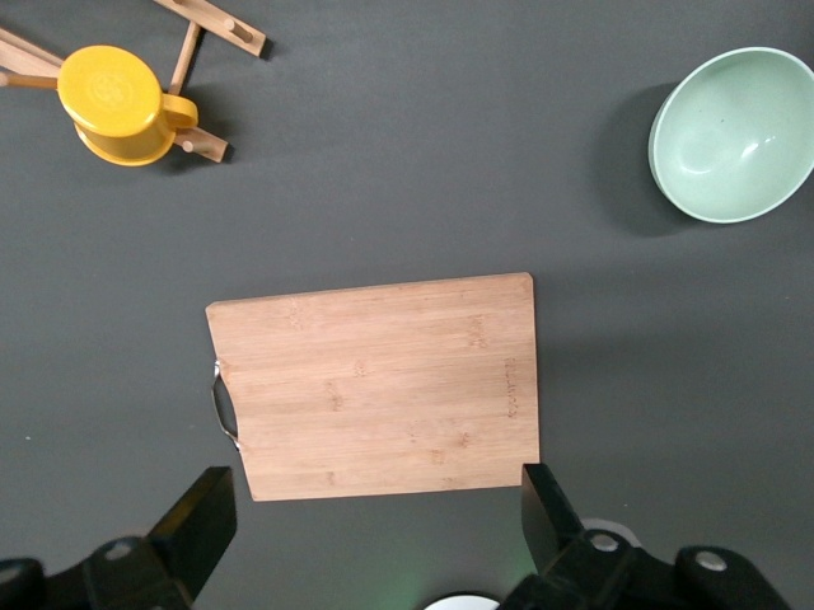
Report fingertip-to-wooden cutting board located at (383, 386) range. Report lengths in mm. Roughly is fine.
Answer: about 357 millimeters
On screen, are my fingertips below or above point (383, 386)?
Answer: below
